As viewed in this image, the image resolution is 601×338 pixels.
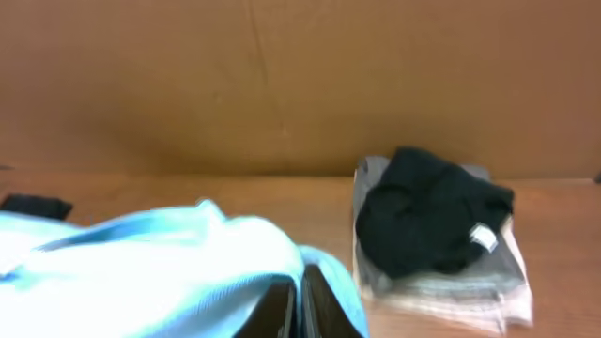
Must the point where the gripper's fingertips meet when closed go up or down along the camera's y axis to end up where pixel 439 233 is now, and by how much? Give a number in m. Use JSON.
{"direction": "down", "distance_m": 0.068}

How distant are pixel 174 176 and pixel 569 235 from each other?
86.5 cm

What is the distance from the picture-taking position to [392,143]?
2.019 ft

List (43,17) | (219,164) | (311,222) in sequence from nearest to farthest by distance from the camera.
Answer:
(43,17) < (311,222) < (219,164)

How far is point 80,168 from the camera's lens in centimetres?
80.3

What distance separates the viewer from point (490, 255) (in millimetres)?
478

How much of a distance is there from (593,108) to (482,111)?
17.2 centimetres

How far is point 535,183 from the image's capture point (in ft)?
2.126

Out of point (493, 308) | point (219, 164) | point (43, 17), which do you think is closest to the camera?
point (43, 17)

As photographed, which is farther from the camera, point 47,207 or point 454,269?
point 47,207

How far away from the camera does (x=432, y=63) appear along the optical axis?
18.24 inches

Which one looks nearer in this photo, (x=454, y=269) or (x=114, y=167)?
(x=454, y=269)

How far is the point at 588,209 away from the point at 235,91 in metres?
0.718

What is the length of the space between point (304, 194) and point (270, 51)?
0.341 meters

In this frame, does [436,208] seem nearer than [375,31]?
No

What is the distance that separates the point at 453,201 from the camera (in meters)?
0.518

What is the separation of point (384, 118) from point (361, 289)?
313mm

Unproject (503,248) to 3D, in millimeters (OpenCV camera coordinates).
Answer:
(333, 130, 487)

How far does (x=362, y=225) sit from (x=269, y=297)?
0.449m

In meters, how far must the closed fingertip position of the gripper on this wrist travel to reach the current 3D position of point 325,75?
0.446

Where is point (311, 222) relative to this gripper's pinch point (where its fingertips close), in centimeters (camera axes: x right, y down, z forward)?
(2.9, 8.2, 56.1)

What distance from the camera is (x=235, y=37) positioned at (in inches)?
17.78

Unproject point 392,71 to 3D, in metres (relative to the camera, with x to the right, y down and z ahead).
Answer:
(0.151, -0.152, 0.481)

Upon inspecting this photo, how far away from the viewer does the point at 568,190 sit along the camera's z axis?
62.8 cm

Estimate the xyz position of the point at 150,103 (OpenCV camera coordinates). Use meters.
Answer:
(-0.281, -0.122, 0.579)

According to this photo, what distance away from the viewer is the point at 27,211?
75.6 cm

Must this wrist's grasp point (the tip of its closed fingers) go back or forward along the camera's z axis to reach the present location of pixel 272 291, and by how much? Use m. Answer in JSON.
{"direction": "back", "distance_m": 0.023}
